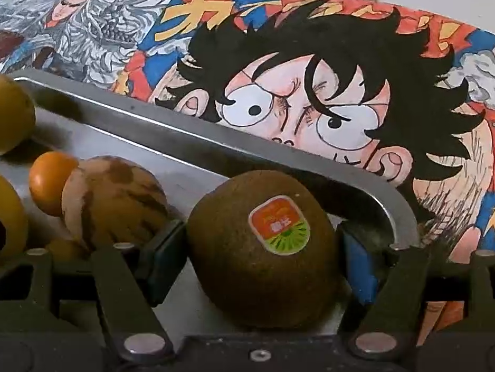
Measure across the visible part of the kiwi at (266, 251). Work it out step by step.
Actual span ≈ 4.8 cm
Opposite edges: (198, 279), (331, 226)
Span in pixels = √((331 - 198)² + (279 - 226)²) = 143 px
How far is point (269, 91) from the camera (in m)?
0.226
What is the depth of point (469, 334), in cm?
5.3
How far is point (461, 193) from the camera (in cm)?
17.4
